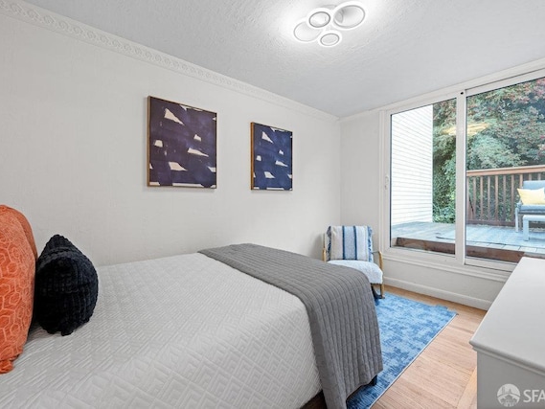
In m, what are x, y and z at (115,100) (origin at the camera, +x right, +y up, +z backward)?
(-1.24, 0.83, -2.07)

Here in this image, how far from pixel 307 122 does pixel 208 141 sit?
157cm

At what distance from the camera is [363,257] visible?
3144 millimetres

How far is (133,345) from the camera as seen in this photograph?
907 mm

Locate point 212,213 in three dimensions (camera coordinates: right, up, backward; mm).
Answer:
(-605, -88, -2605)

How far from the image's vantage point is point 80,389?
726 mm

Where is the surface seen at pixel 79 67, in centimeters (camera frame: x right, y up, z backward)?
(-141, 101, -193)

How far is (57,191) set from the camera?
6.11 ft

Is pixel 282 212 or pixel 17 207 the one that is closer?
pixel 17 207

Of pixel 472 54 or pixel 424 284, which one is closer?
pixel 472 54

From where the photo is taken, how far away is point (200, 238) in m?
2.53

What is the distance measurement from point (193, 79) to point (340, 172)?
2.46 meters

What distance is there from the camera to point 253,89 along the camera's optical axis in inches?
113

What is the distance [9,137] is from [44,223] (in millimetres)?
587

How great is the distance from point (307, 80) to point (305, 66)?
11.8 inches

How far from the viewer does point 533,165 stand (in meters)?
2.35

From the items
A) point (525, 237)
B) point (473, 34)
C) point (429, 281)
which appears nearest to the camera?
point (473, 34)

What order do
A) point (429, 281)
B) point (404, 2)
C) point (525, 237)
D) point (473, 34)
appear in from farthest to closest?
point (429, 281) → point (525, 237) → point (473, 34) → point (404, 2)

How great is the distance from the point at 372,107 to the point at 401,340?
2.85 metres

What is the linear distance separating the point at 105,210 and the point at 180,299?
119cm

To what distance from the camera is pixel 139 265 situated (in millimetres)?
1880

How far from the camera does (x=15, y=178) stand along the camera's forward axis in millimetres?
1739

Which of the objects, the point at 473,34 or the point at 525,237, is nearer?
the point at 473,34
